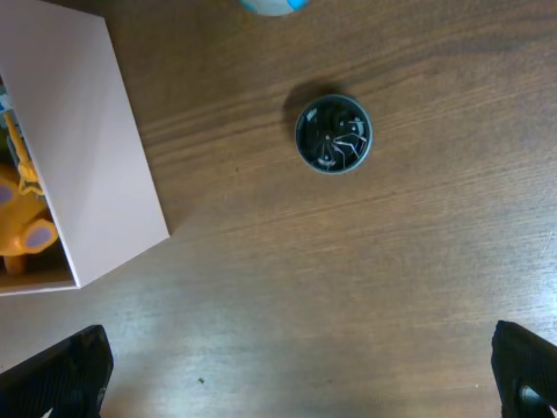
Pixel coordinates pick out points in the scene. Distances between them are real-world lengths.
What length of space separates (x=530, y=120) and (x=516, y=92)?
20 mm

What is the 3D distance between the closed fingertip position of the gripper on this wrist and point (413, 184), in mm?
204

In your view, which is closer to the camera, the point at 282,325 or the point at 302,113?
the point at 302,113

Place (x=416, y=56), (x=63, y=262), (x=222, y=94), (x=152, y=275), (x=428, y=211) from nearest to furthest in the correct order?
(x=416, y=56) < (x=428, y=211) < (x=222, y=94) < (x=63, y=262) < (x=152, y=275)

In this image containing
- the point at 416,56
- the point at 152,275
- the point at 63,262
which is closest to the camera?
the point at 416,56

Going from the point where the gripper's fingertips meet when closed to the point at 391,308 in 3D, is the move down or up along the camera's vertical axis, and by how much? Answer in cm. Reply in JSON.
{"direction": "down", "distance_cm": 4.5}

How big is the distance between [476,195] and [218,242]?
0.682ft

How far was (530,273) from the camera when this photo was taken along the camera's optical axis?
0.259 metres

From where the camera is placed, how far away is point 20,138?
0.274m

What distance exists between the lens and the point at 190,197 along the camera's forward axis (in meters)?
0.328

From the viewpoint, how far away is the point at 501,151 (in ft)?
0.801

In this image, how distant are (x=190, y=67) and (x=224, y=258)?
16.0 centimetres

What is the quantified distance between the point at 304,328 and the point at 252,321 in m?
0.049

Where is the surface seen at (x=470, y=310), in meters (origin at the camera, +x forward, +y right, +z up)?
(0.279, 0.146, -0.077)

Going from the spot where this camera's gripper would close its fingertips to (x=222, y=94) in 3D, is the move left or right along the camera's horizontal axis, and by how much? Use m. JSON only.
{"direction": "left", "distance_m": 0.047}

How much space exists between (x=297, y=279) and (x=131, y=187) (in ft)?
0.514

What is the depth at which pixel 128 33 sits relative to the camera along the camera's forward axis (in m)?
0.304

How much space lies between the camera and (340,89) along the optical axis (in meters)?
0.266

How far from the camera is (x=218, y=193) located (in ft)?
1.046

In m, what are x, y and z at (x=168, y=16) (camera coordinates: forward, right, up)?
(0.290, -0.084, 0.148)

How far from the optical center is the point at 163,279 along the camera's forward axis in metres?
0.364

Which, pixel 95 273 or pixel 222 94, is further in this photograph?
pixel 222 94

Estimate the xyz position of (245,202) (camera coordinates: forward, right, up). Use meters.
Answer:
(0.313, -0.027, 0.005)

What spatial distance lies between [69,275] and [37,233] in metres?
0.062

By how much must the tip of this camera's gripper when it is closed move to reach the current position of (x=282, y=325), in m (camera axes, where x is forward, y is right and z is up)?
(0.241, 0.001, -0.069)

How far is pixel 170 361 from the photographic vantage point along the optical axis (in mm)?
391

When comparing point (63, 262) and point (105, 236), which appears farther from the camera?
point (63, 262)
